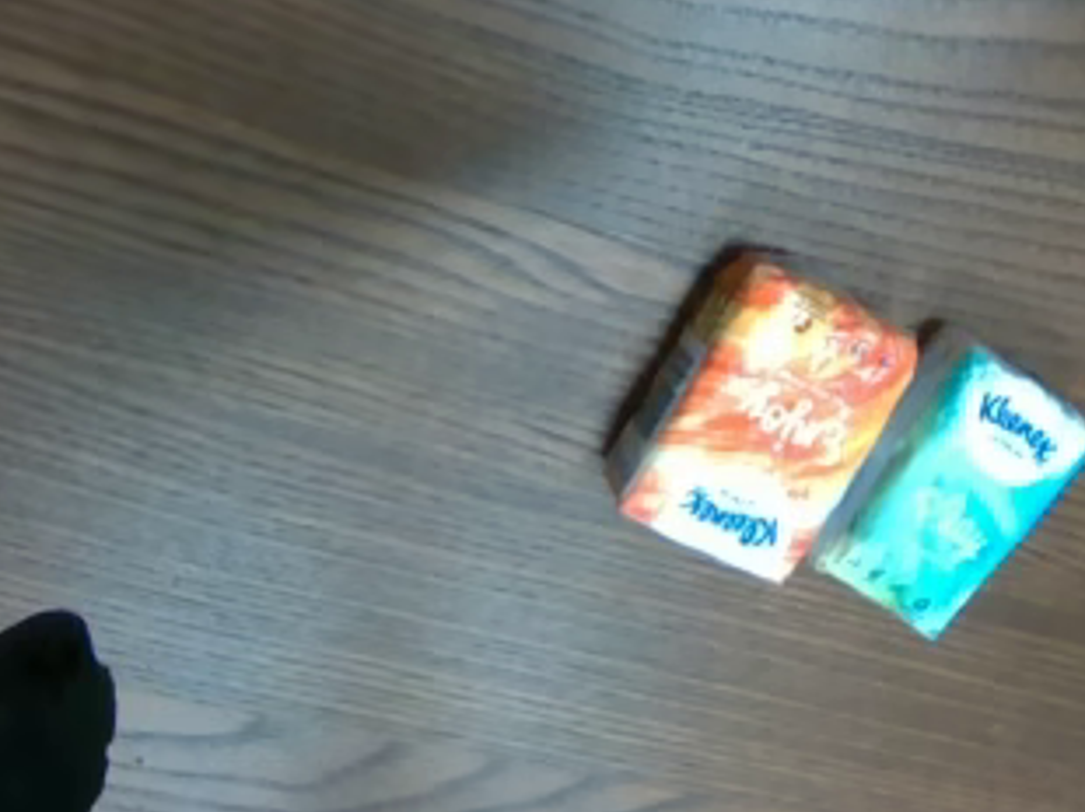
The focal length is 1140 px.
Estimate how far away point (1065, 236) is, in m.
0.317
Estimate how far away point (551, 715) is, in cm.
33.7
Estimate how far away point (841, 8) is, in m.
0.285
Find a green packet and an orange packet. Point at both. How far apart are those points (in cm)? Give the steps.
Green packet: at (988, 449), depth ≈ 29.9 cm
Orange packet: at (747, 435), depth ≈ 28.7 cm
Difference in the image plane ≈ 6.5 cm
Depth difference = 29.9 − 28.7 = 1.2 cm
Straight-line distance = √(difference in the image plane² + depth difference²) = √(6.5² + 1.2²) = 6.6 cm
